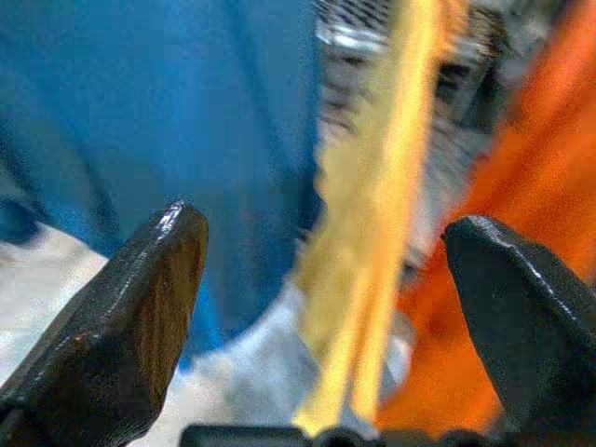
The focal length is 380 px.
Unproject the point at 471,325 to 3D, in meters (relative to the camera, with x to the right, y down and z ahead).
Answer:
(0.043, 0.027, 0.093)

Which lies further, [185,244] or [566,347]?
[185,244]

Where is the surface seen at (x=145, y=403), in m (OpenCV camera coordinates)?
(-0.028, 0.034, 0.069)

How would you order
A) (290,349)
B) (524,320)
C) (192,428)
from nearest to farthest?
(192,428), (524,320), (290,349)

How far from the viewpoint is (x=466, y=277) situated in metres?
0.095

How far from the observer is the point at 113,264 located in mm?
69

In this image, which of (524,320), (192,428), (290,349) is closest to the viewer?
(192,428)

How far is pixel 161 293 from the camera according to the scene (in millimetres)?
72

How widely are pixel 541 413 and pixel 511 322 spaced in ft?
0.053

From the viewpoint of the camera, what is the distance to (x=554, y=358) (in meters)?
0.064

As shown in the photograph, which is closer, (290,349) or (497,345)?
(497,345)

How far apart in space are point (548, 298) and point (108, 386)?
0.247ft

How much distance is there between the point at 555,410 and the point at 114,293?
7.8 cm

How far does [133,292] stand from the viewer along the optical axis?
0.209 feet

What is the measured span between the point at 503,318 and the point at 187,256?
70 mm

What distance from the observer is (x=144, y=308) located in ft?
0.213

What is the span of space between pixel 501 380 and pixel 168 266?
0.241 feet

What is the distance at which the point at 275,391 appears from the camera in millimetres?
809

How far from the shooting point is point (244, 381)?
0.818m

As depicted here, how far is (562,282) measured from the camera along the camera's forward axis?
0.068 meters

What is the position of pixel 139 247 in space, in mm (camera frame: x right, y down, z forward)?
(-32, 6, 74)
